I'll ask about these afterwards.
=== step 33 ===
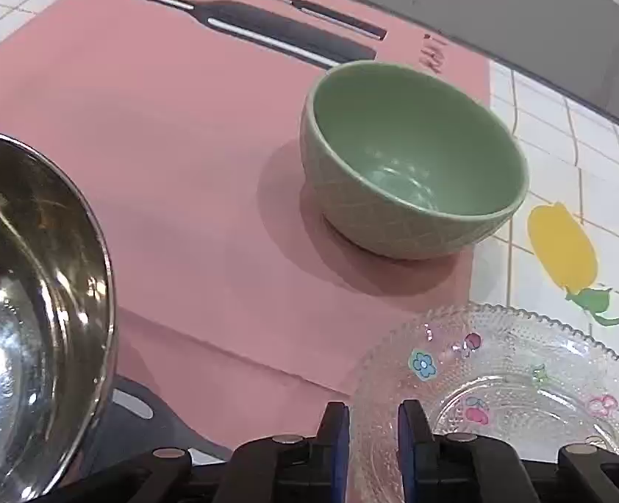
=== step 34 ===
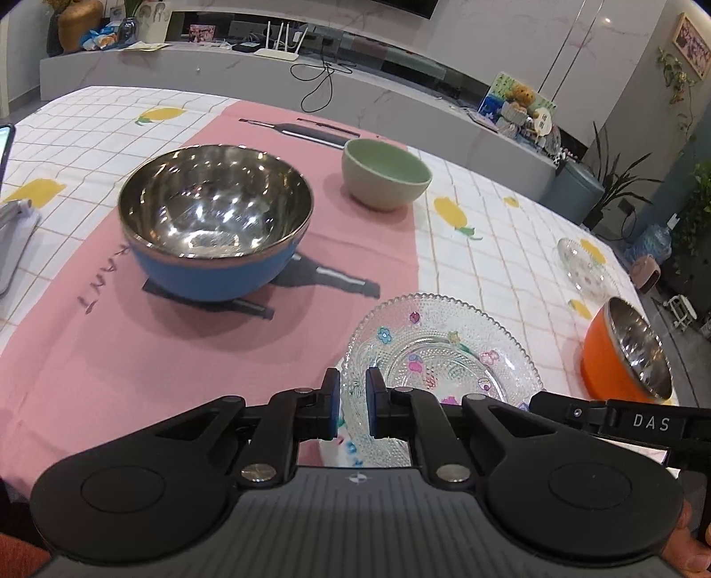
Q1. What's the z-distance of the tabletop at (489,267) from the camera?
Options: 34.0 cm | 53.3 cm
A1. 34.0 cm

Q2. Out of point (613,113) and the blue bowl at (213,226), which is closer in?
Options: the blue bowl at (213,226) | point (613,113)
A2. the blue bowl at (213,226)

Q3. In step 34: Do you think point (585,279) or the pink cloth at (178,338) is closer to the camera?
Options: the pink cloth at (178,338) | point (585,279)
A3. the pink cloth at (178,338)

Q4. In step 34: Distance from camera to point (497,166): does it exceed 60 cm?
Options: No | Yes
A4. Yes

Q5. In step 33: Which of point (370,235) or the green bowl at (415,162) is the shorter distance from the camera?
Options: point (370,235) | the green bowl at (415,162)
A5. point (370,235)

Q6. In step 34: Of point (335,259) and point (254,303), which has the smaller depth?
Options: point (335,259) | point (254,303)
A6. point (254,303)

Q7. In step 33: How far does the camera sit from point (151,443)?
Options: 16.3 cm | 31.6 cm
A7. 16.3 cm

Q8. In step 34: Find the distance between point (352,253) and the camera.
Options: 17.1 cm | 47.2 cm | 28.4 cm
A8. 28.4 cm

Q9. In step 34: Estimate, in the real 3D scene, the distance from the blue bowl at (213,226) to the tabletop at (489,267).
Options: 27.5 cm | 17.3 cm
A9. 27.5 cm

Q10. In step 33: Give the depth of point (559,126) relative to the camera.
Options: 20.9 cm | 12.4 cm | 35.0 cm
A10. 35.0 cm

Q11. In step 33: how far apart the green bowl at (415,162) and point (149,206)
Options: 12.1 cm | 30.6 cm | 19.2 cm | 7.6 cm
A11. 12.1 cm

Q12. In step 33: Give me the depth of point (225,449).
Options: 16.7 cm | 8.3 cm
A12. 16.7 cm

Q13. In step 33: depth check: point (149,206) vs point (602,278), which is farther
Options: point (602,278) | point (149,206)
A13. point (602,278)

